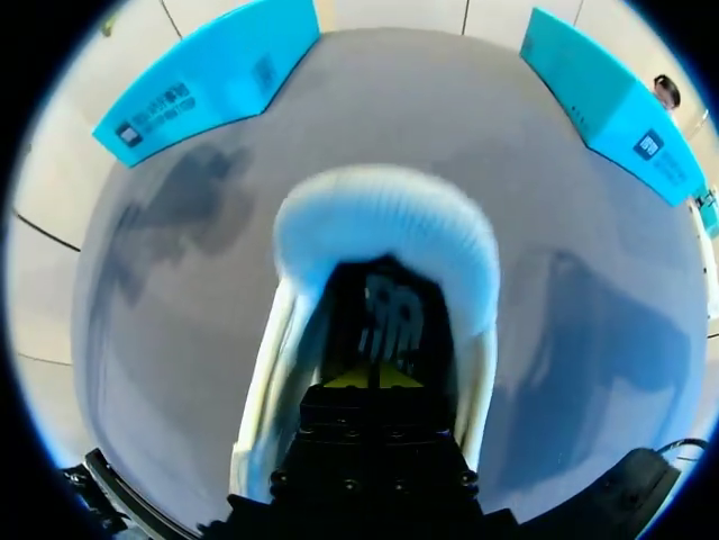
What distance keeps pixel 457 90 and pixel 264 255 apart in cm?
27.1

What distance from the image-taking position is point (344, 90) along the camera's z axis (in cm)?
20.5

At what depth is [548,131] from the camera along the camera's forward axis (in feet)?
0.599

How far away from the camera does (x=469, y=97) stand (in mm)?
196

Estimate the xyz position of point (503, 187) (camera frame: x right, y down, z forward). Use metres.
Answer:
(0.106, -0.073, 0.164)

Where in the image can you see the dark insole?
(389,322)

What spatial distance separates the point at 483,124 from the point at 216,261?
0.278 meters

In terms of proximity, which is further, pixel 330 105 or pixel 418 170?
pixel 330 105

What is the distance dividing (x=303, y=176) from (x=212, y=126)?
0.629 ft

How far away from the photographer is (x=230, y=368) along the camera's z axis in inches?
5.57

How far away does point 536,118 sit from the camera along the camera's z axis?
188mm

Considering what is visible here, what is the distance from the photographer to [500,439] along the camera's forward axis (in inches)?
4.73

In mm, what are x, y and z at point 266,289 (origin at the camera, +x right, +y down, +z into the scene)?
(-76, 9, 154)

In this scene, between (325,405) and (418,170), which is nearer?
(325,405)

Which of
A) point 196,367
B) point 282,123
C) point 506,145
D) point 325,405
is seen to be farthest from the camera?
point 282,123

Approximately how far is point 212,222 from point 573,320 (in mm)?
315

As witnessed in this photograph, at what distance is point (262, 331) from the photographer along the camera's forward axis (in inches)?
5.79

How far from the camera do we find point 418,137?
0.180 metres

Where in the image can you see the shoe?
[382, 224]
